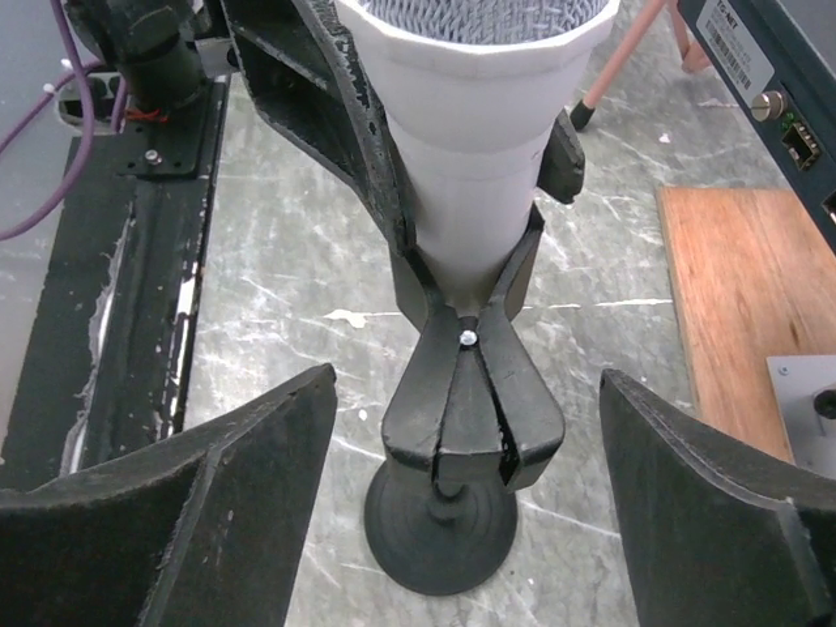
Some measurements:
Along the gripper's axis, how far is the wooden board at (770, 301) ahead of the jaws, in m? Reply in plain English. -> The along-axis distance from the fingertips to the wooden board works out to 0.242 metres.
find the forward offset of the white tube from the fingertips along the gripper's axis
Measure in m. Reply in plain English. -> The forward distance from the fingertips along the gripper's axis to the white tube is 0.008 metres.
Operator question: is the wooden board to the gripper's left in this view? -> No.
